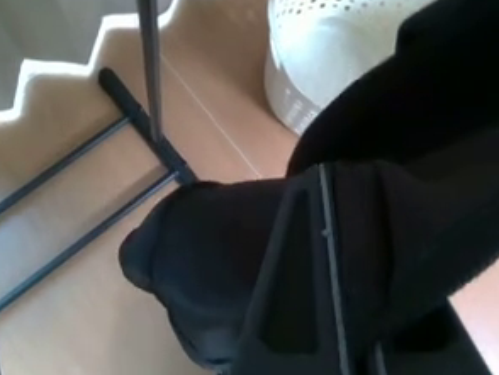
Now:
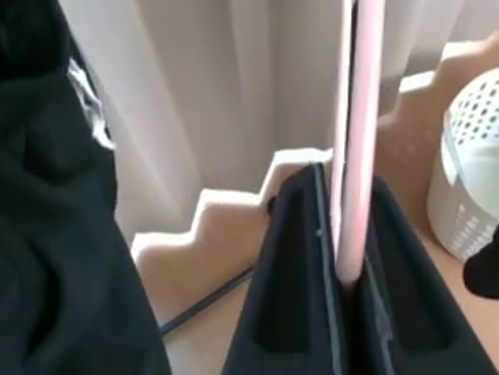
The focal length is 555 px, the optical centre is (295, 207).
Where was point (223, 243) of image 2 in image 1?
[52, 118]
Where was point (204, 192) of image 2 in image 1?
[25, 63]
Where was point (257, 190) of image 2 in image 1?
[85, 61]
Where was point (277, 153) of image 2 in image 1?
[105, 18]
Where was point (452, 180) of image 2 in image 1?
[278, 65]
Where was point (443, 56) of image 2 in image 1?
out of view
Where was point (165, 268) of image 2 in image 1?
out of view
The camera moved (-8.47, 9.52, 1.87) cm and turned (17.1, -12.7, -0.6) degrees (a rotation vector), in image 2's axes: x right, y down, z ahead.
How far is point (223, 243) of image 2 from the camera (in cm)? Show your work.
In image 1: (52, 118)
Lens distortion: small
Without the rotation = (52, 118) rotated by (-17.1, 12.7, 0.6) degrees = (189, 284)
Disparity in y = 284 - 243 = 41 px
Pixels from centre = 284 - 207 = 77 px
Depth = (focal length · move down - pixels from centre · move ahead) / disparity = (555 · 9.52 - 77 · 1.87) / 41 = (5283.6 - 143.99) / 41 = 5139.61 / 41 = 125.4 cm
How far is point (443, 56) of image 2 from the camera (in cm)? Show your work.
In image 1: out of view, so can't triangulate
Depth by eye ≈ 147.4 cm
